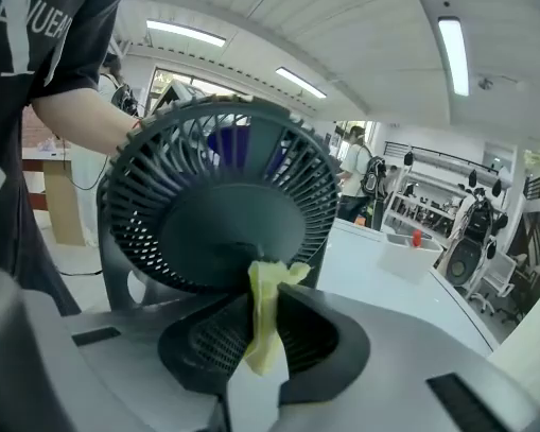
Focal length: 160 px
Measured from the camera, pixel (297,69) is 2.44 m away.
When pixel (355,100) and pixel (345,276) are compared by distance to the camera, the closer is pixel (345,276).
The camera is separated from pixel (406,163) by 2.25 m.
Checking pixel (402,272) against pixel (299,90), the farther from the camera turns out to be pixel (299,90).
The z-distance from the camera to pixel (355,66) is 1.81 m.
